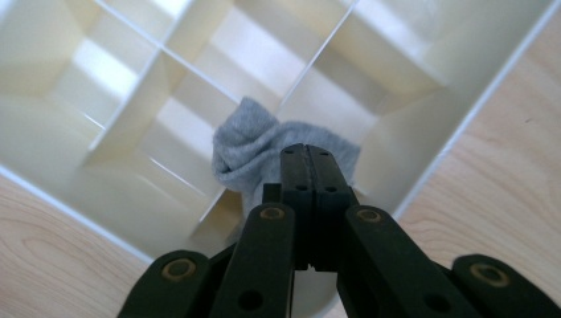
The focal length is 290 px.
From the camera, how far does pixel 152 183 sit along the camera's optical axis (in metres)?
0.161

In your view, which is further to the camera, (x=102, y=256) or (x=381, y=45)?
(x=102, y=256)

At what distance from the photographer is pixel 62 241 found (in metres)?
0.178

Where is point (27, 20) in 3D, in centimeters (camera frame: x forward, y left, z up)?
(12.9, 11.4, 6.2)

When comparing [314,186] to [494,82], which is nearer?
[314,186]

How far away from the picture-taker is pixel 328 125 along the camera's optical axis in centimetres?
18.1

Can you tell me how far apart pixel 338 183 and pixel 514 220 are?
0.634 feet

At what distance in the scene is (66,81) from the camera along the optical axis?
165 millimetres

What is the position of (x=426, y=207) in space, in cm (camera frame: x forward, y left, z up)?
(19.4, -9.9, -3.3)

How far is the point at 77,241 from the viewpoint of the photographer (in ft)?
0.586

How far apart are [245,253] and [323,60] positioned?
14.6cm

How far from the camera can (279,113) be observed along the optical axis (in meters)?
0.177

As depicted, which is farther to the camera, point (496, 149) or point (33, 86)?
point (496, 149)

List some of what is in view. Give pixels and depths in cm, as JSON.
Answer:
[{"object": "cream divided box", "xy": [425, 133], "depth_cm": 12.6}, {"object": "crumpled grey sock", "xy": [256, 147], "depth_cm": 11.9}]

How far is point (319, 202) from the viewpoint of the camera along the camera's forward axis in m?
0.077

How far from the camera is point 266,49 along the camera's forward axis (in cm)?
17.2

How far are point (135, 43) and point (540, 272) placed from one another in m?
0.312

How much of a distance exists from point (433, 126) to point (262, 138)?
0.074m
